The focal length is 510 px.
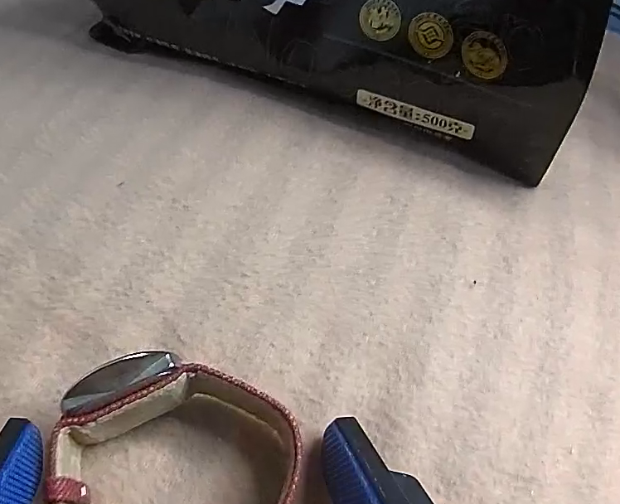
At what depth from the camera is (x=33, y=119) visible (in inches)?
7.56

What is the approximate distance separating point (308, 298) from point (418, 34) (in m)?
0.101

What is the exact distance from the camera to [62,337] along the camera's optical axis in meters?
0.132

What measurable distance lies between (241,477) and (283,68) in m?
0.155

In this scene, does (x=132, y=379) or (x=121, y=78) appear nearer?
(x=132, y=379)

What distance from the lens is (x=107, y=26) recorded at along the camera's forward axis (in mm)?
241

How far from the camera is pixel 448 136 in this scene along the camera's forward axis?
0.625ft

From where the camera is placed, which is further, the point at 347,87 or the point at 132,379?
the point at 347,87

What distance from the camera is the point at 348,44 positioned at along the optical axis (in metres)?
0.182

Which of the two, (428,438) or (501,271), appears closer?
(428,438)

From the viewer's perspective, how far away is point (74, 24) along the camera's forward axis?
246 mm

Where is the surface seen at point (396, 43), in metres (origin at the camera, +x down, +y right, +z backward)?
(-0.075, 0.035, -0.174)

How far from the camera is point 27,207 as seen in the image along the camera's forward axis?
0.529ft

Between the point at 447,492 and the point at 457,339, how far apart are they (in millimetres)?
45

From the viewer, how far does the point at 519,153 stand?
182 millimetres

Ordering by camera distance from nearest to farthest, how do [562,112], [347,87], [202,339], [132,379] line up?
[132,379]
[202,339]
[562,112]
[347,87]

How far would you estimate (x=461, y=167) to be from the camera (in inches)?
7.54

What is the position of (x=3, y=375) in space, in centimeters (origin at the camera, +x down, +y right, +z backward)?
(3.5, -8.6, -12.2)

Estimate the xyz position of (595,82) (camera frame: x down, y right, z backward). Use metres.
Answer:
(-0.100, 0.175, -0.258)

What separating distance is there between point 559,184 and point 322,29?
4.45 inches

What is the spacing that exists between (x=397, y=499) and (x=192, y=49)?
19.9 cm

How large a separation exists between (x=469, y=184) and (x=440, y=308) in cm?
5.9

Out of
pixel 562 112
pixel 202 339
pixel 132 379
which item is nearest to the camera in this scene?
pixel 132 379
